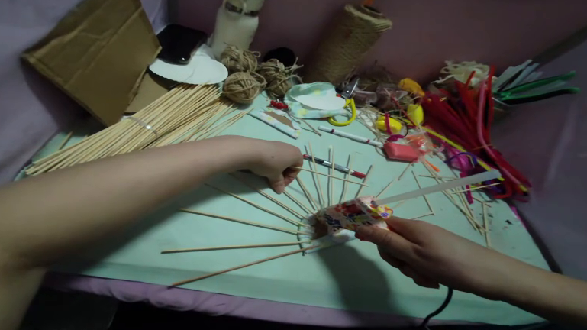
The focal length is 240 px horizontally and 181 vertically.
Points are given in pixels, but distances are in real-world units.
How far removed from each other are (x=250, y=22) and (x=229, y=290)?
1.844ft

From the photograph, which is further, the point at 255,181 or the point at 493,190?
the point at 493,190

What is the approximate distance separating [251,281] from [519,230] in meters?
0.52

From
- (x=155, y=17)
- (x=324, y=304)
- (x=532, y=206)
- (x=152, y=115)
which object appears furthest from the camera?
(x=532, y=206)

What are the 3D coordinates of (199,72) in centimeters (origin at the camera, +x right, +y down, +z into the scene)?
(-16.5, -21.3, 40.2)

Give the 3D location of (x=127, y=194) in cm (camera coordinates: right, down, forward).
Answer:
(-11.7, 2.7, 15.2)

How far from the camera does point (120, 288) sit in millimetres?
215

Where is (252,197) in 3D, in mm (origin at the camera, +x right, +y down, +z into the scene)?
(-57, 60, 322)

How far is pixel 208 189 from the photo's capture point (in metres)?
0.30

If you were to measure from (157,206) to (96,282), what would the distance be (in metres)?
0.15

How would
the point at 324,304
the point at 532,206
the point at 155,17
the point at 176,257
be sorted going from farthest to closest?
the point at 532,206, the point at 155,17, the point at 324,304, the point at 176,257

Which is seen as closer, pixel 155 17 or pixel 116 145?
pixel 116 145

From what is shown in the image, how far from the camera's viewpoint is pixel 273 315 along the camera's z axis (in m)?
0.26

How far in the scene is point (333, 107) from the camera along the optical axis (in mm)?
513

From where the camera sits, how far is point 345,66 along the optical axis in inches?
20.30

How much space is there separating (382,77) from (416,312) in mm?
575

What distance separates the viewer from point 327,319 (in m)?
0.28

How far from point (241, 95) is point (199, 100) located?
75 millimetres

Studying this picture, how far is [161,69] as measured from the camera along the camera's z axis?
1.232 feet

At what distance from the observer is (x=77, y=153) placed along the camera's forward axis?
0.750 feet

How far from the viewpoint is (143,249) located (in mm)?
230

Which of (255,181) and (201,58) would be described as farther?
(201,58)

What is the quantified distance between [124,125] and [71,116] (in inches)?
2.48
